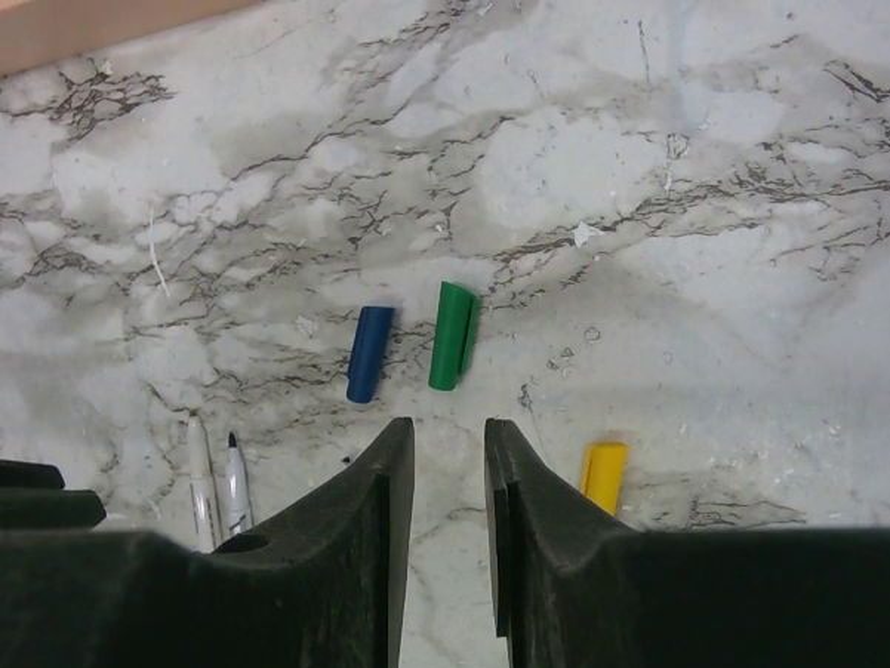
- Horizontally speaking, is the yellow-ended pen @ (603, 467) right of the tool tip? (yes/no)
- Yes.
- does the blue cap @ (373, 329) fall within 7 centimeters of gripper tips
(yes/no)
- No.
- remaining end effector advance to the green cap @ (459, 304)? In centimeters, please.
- 7.5 centimeters.
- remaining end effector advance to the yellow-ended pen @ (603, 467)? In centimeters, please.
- 2.5 centimeters.
